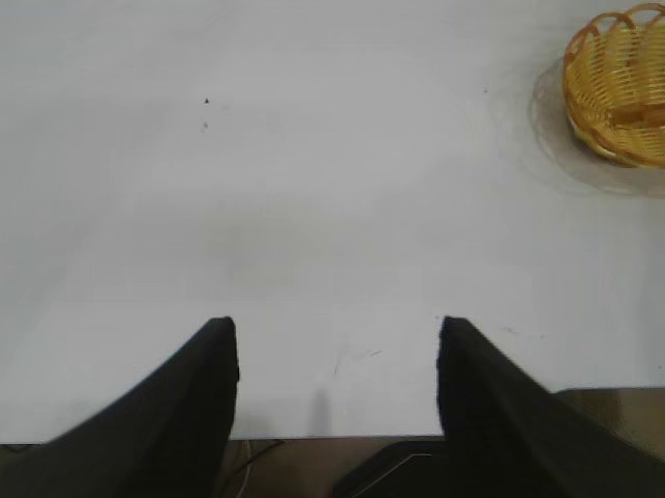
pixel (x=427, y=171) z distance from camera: 358 mm.
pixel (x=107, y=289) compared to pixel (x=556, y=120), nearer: Pixel (x=107, y=289).
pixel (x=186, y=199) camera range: 341 mm.
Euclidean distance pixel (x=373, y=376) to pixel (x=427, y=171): 138 mm.
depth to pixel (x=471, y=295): 329 mm.
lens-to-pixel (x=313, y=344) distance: 314 mm.
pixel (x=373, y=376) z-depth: 309 mm.
